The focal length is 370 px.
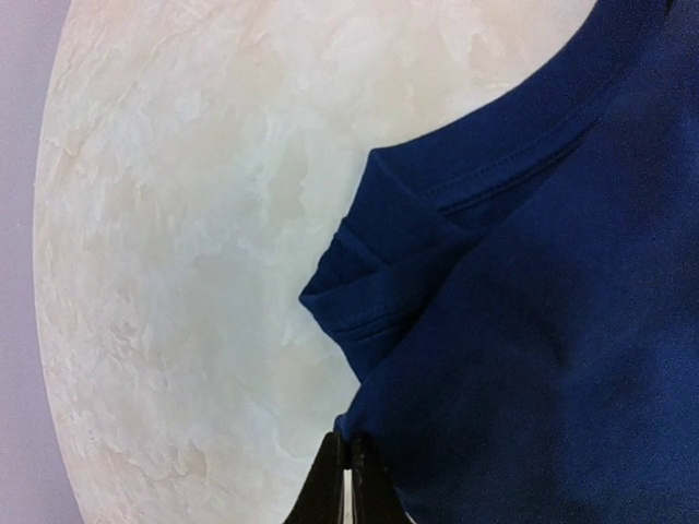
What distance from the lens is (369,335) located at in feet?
0.37

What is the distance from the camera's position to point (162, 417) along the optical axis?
157mm

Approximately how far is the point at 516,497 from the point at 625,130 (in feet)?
0.36

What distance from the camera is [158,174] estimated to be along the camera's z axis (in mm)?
158

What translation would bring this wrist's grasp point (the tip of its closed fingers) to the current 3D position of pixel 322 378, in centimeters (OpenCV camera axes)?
(-0.9, -1.0, 3.3)

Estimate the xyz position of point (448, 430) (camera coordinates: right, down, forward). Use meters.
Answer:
(0.027, 0.046, 0.089)

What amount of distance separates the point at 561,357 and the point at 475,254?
0.122 feet

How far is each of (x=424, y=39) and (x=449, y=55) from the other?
0.01 meters

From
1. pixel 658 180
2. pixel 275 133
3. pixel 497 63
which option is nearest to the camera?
pixel 658 180

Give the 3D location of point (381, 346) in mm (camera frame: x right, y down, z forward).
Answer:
(11, 28, 113)

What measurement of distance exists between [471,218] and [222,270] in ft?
0.31

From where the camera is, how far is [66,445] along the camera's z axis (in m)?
0.21

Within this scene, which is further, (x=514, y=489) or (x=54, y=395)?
(x=54, y=395)

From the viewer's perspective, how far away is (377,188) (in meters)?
0.12

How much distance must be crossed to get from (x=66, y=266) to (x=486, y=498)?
25.4 centimetres

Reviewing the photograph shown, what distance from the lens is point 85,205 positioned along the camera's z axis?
184 mm

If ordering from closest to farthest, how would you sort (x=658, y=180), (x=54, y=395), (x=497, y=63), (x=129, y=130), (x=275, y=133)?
(x=658, y=180), (x=497, y=63), (x=275, y=133), (x=129, y=130), (x=54, y=395)

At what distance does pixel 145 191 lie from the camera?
161 mm

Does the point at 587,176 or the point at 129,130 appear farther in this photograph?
the point at 129,130

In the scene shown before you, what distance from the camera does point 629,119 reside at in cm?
8.0

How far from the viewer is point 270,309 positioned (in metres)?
0.13

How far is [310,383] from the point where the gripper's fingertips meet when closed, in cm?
3.8

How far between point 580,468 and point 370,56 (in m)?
0.15

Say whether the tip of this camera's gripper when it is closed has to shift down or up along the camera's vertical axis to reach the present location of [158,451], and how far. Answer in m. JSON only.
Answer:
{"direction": "down", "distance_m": 0.050}

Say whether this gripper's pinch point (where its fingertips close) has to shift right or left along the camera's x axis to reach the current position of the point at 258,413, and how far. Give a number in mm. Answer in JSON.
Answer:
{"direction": "left", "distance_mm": 35}

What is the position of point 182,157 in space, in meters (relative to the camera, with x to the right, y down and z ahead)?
(-0.073, -0.044, 0.152)

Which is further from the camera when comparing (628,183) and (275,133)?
(275,133)
